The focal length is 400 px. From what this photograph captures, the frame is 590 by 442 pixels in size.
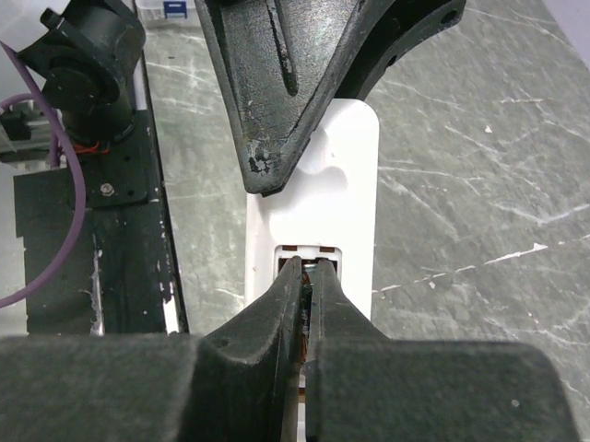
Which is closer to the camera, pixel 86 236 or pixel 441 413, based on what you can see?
pixel 441 413

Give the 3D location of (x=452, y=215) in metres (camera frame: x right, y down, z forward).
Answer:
(0.191, -0.007, 0.472)

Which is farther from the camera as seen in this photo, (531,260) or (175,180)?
(531,260)

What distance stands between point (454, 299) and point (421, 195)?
0.425ft

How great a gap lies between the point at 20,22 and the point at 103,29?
5.4cm

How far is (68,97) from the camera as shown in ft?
1.121

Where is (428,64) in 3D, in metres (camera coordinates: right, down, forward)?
(0.198, -0.231, 0.575)

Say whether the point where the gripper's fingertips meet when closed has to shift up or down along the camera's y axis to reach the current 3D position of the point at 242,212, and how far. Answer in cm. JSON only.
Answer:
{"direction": "up", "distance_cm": 2.7}

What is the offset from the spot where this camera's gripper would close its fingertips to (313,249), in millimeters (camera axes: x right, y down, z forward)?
(1, -8, -5)

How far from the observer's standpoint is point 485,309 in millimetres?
428

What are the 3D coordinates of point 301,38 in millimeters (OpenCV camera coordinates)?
(3, -62, 135)

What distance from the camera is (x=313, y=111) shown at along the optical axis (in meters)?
0.133

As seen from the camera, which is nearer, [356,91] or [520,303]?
[356,91]

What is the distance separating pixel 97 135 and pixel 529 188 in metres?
0.521

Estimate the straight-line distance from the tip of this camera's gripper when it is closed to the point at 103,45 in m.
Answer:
0.277

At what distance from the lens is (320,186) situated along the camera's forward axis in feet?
0.466

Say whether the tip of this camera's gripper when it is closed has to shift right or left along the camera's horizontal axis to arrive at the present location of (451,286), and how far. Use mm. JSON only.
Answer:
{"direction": "right", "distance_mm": 168}

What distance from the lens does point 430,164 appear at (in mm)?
500

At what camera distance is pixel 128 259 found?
1.276 feet

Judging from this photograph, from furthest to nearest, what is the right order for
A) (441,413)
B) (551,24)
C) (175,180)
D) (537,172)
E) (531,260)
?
1. (551,24)
2. (537,172)
3. (531,260)
4. (175,180)
5. (441,413)

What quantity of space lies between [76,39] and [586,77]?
74.2 cm

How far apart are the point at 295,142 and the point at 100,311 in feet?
1.000

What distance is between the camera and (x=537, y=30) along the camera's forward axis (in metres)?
0.663

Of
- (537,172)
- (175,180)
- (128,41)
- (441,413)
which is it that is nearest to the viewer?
(441,413)

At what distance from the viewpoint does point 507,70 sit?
0.604m

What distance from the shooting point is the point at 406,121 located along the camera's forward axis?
522mm

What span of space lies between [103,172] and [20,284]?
0.124 meters
